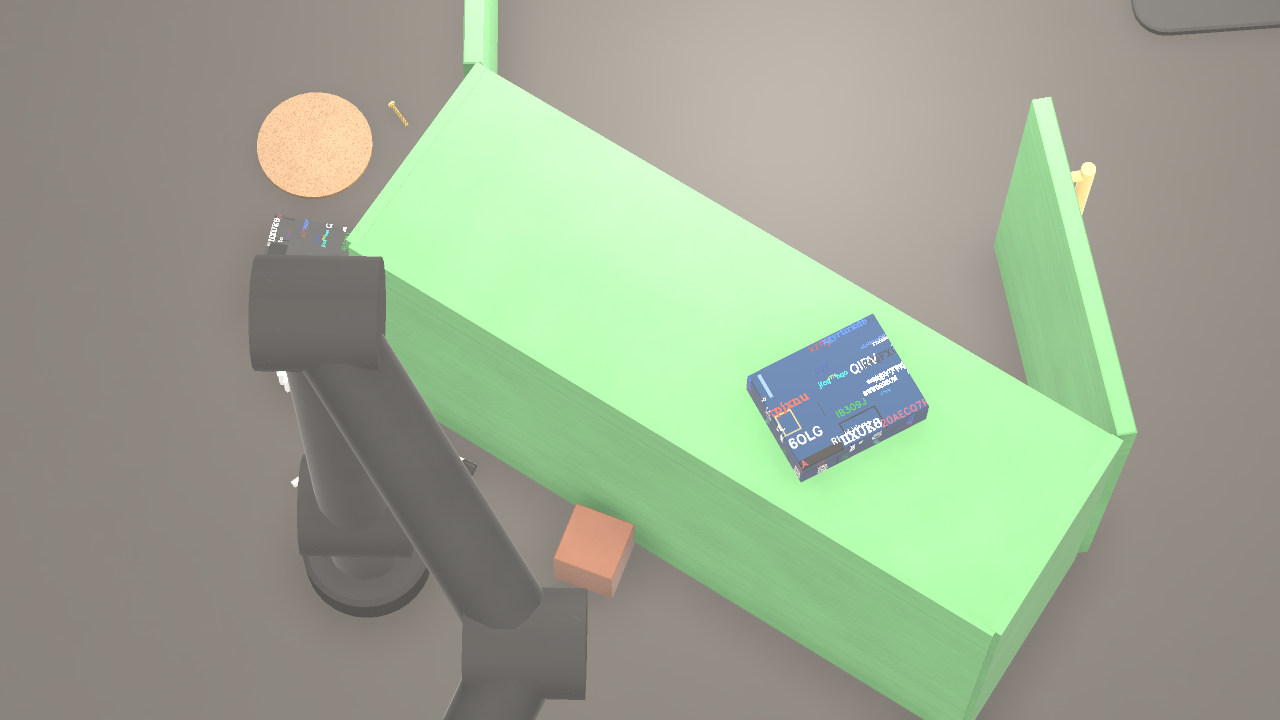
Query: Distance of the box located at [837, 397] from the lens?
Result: 2.23m
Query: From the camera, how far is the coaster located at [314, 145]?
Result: 2.62m
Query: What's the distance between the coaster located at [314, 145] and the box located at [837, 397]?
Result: 0.58m
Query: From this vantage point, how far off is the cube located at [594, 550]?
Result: 2.45m
